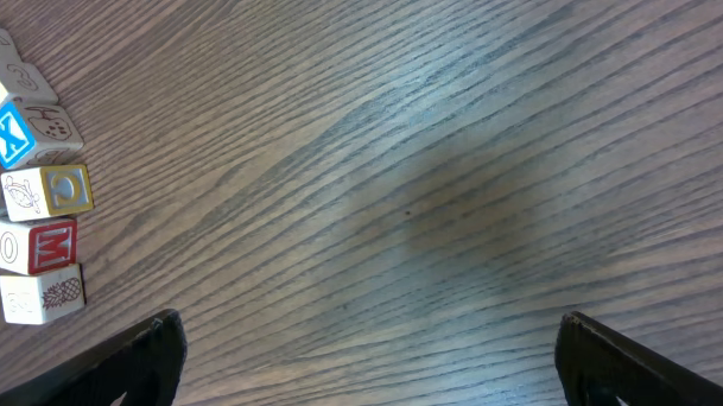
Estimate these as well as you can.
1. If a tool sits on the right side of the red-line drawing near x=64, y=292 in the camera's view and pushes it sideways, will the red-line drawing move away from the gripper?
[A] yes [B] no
[A]
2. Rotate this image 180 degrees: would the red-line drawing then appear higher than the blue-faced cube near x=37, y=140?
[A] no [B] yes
[B]
